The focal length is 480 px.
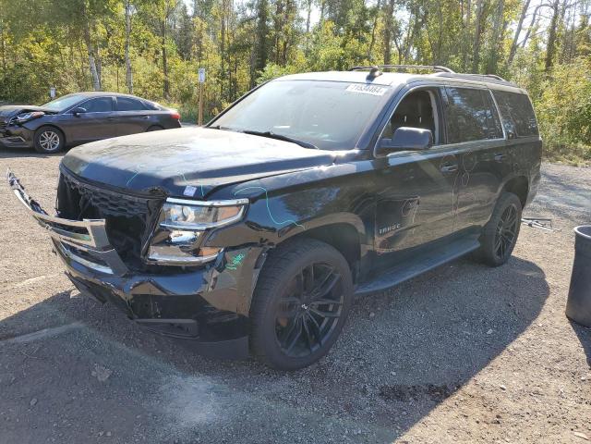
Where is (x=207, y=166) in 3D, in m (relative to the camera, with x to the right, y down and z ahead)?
(-0.51, -0.32, 2.78)

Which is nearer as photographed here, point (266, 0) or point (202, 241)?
point (202, 241)

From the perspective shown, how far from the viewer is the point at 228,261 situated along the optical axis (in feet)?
8.49

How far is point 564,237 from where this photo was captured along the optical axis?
22.5ft

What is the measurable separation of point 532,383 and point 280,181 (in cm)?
224

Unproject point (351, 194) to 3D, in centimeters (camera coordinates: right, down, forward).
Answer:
(37, -18, 320)

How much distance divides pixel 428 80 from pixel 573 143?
587 inches

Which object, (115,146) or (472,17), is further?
(472,17)

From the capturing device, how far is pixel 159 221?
257 cm

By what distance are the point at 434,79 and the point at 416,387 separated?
254 centimetres

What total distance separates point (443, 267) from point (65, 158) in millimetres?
3919

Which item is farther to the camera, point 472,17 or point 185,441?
point 472,17

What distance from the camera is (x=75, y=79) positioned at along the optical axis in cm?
2762

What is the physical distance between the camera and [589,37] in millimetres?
43812

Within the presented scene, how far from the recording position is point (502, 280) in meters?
5.12

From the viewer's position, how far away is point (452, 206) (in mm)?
4293

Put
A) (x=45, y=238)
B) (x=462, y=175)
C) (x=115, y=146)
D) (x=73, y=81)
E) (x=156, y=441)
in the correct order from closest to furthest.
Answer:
1. (x=156, y=441)
2. (x=115, y=146)
3. (x=462, y=175)
4. (x=45, y=238)
5. (x=73, y=81)

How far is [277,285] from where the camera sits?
2809 mm

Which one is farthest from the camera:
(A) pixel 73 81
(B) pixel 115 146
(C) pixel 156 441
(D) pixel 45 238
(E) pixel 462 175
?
(A) pixel 73 81

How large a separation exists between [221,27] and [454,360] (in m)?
34.4

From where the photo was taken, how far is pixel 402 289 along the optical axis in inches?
184

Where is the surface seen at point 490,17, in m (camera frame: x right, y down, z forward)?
(11.03, -11.55, 27.39)

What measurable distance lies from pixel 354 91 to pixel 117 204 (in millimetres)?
2069
